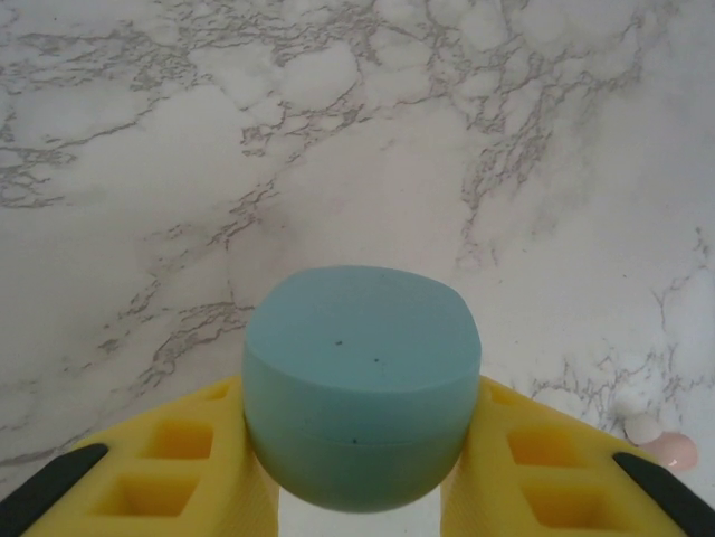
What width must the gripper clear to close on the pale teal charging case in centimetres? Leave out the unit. 3.7
